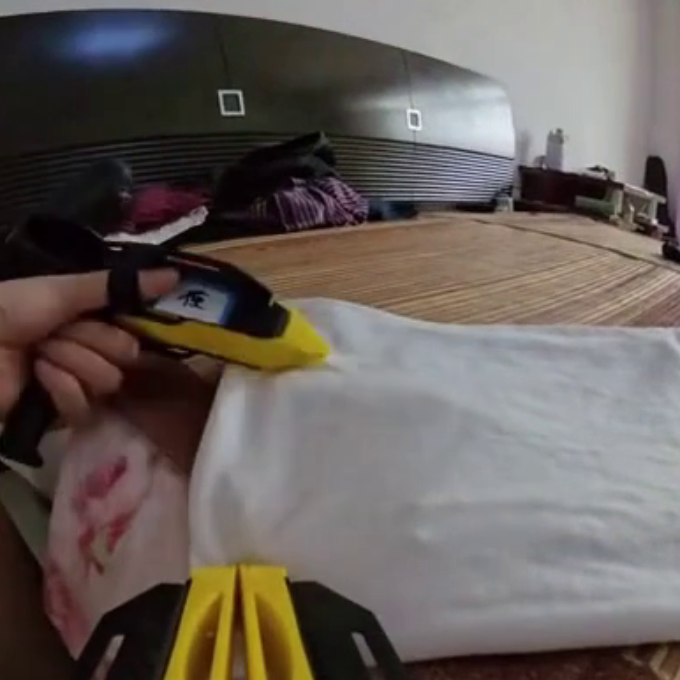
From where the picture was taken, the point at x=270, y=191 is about 1630 mm away.
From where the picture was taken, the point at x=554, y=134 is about 3776 mm away.
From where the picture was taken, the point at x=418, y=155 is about 2799 mm away.
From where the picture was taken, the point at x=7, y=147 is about 1483 mm away.
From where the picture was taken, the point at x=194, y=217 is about 1340 mm away.
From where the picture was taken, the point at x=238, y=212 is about 1622 mm away.
